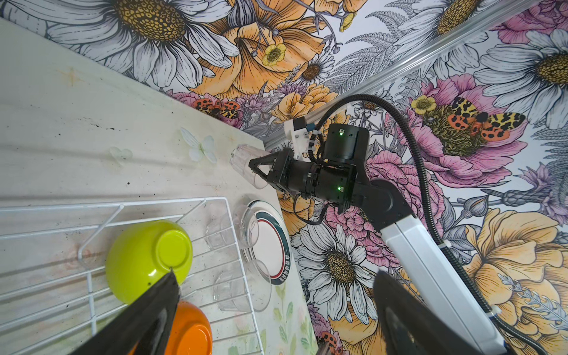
Prompt: What two moves in the plane normal to the approach direction would put the TCP in line with the dish rack seen at (58, 301) (inches)? A rough figure will do. Use signs: + is right and up.
Response: (-10, -5)

Prompt: Which way is the lime-green bowl seen at (152, 248) from the fingertips, left or right, and how far (inches)? A rough figure will do. Positive means right.
Response: -6

Prompt: What is the remaining forward travel for the fingers to reach the lime-green bowl seen at (152, 248) (inches)? A rough figure will do.
Response: 5

Prompt: What forward distance along the tool axis separates the fingertips from the dish rack seen at (58, 301) (inches)? A rough figure will do.
Response: 3

